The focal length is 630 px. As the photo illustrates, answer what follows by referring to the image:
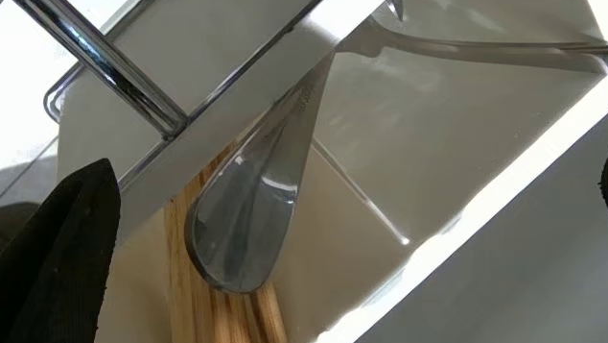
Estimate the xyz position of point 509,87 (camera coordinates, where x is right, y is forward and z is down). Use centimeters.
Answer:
(5.9, 18.0, -2.4)

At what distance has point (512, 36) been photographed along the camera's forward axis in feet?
0.619

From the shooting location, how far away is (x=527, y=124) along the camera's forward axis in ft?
0.554

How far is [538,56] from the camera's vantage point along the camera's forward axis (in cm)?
17.6

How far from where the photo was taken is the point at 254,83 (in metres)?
0.132

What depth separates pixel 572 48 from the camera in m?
0.167

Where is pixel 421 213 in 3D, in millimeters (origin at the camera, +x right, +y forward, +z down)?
(33, 173, 12)

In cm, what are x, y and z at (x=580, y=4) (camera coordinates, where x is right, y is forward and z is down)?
(6.8, 15.3, -4.1)

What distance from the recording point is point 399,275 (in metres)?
0.167

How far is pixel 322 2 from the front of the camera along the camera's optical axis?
5.06 inches

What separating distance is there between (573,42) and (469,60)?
36mm

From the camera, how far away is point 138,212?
0.458 ft

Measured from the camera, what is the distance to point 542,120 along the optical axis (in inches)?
6.57

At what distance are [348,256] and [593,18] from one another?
89 mm
